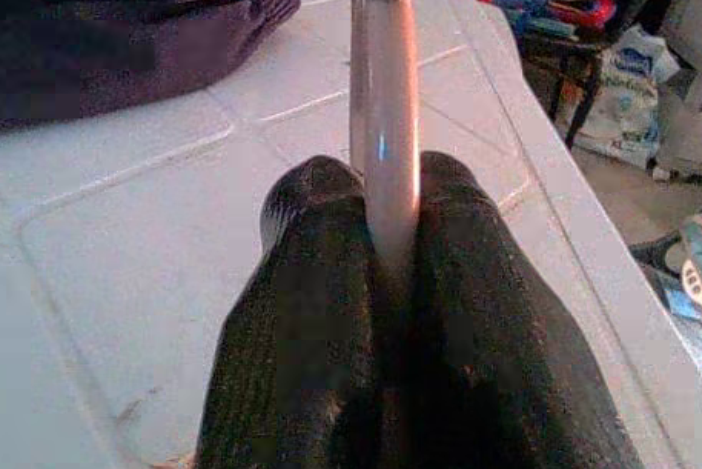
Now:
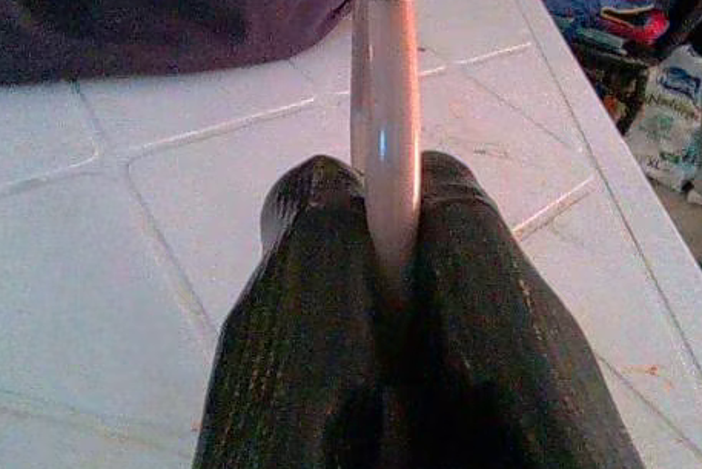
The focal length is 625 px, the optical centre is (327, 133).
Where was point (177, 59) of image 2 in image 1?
[81, 103]
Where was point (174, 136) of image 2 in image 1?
[76, 187]
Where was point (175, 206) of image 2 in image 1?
[72, 267]
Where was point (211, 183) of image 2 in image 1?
[114, 236]
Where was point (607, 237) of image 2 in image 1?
[542, 245]
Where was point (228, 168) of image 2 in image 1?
[134, 217]
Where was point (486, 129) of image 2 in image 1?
hidden
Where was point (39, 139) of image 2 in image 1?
out of view
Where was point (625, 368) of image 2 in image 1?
hidden
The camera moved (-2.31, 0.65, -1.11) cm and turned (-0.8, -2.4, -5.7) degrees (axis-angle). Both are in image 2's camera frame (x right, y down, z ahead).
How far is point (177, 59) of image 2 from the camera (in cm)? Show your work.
In image 1: (81, 103)
Lens distortion: small
Corrected for the turn = (81, 103) rotated by (0.8, 2.4, 5.7) degrees = (115, 72)
Parallax in x = 115 − 177 = -62 px
Pixels from centre = 115 − 327 = -212 px
Depth = (focal length × move right − pixels from centre × move ahead) ÷ parallax = (625 × (-2.31) − (-212) × (-1.11)) ÷ (-62) = (-1443.75 − 235.32) ÷ (-62) = -1679.07 ÷ (-62) = 27.1 cm
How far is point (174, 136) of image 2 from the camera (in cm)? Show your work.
In image 1: (76, 187)
Lens distortion: small
Corrected for the turn = (76, 187) rotated by (0.8, 2.4, 5.7) degrees = (102, 154)
Parallax in x = 102 − 174 = -72 px
Pixels from centre = 102 − 327 = -225 px
Depth = (focal length × move right − pixels from centre × move ahead) ÷ parallax = (625 × (-2.31) − (-225) × (-1.11)) ÷ (-72) = (-1443.75 − 249.75) ÷ (-72) = -1693.5 ÷ (-72) = 23.5 cm
